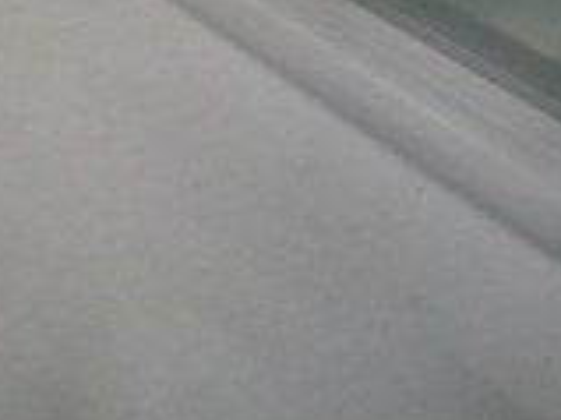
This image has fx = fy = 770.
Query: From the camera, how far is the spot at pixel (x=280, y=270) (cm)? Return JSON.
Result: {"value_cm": 13.5}
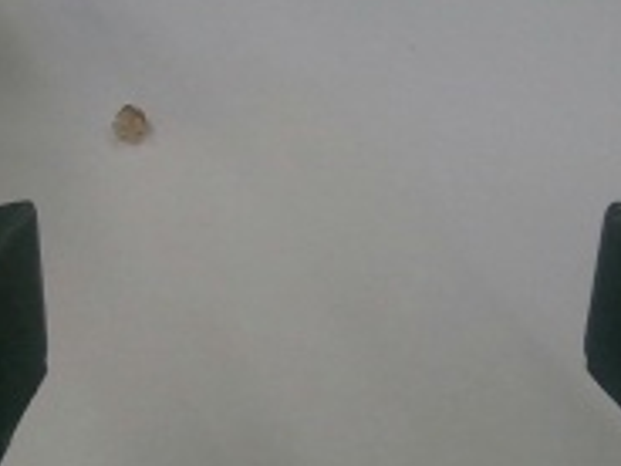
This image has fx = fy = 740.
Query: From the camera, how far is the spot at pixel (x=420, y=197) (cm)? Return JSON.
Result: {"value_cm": 25.3}
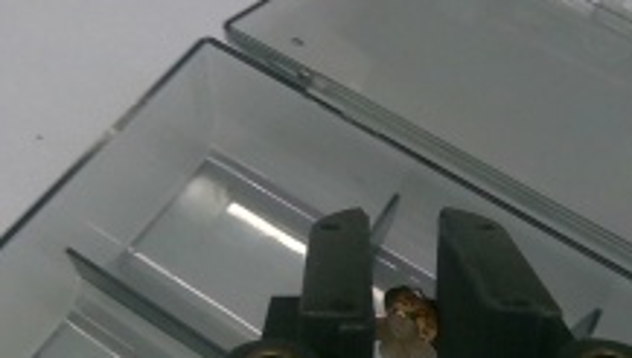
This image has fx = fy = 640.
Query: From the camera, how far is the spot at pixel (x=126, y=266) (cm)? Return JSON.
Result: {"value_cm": 17.7}
